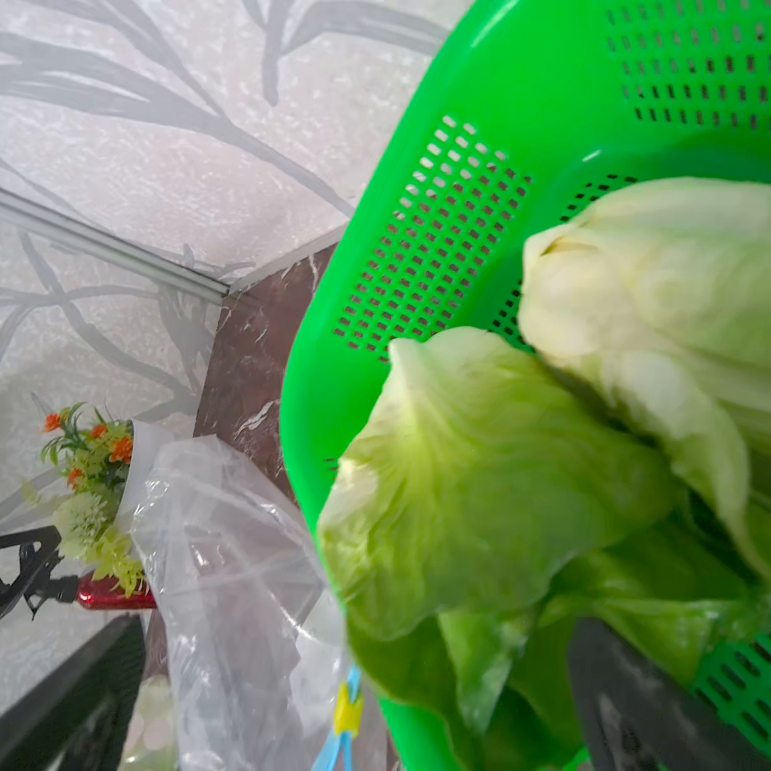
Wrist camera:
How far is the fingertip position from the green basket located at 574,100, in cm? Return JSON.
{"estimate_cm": 25.1}
